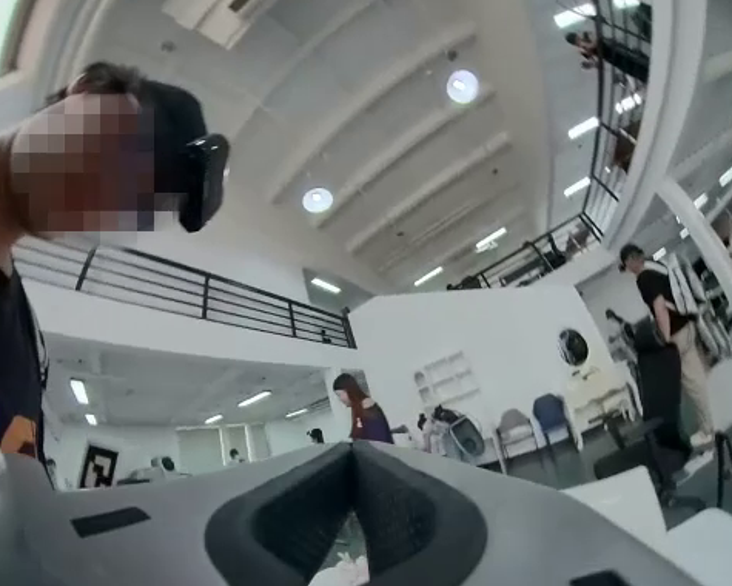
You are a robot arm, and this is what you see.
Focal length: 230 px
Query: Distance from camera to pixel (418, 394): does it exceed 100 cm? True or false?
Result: true
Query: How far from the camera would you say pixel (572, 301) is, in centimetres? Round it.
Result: 279 cm
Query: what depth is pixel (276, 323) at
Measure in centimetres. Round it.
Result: 327 cm
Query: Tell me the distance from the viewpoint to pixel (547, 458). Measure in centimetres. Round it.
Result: 204 cm
